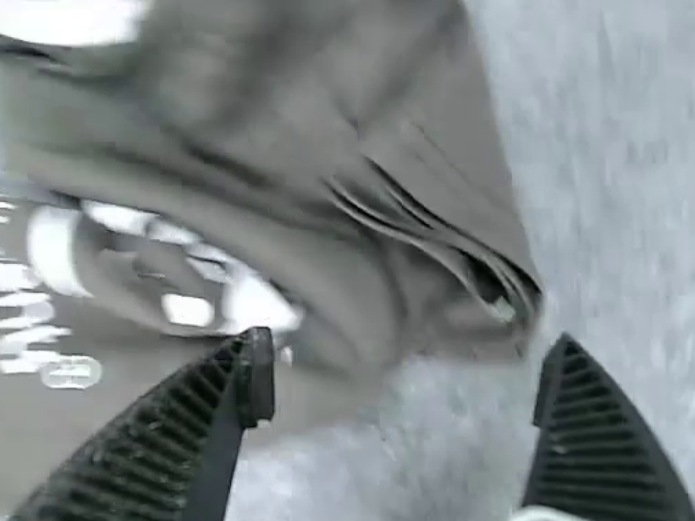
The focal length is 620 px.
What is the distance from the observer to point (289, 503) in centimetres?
25.6

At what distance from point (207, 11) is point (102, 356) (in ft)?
0.35

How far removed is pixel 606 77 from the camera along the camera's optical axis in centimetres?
24.0

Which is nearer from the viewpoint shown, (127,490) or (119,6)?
(127,490)

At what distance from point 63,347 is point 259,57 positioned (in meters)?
0.10

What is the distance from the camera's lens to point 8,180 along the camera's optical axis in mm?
175

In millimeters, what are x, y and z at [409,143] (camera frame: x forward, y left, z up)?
(183, -18, 34)

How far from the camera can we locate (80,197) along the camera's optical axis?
0.584ft

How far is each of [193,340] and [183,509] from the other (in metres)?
0.12

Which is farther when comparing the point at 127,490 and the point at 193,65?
the point at 193,65

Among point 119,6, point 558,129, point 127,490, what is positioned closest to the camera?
point 127,490

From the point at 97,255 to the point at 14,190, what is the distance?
3.0 cm

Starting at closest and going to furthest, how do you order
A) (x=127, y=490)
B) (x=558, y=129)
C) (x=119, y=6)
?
1. (x=127, y=490)
2. (x=119, y=6)
3. (x=558, y=129)

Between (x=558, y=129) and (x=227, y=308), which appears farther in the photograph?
(x=558, y=129)

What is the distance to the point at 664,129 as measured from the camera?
24.8 centimetres

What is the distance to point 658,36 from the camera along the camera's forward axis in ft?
0.79

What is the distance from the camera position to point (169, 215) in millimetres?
178

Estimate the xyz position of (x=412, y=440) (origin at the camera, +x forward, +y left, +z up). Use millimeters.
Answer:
(260, -26, -73)

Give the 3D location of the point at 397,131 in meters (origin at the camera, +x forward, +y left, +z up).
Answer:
(0.183, -0.014, 0.038)

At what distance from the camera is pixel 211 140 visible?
0.18 meters

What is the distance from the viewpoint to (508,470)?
269 millimetres

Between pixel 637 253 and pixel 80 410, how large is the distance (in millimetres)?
213

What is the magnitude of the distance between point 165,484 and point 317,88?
0.13m
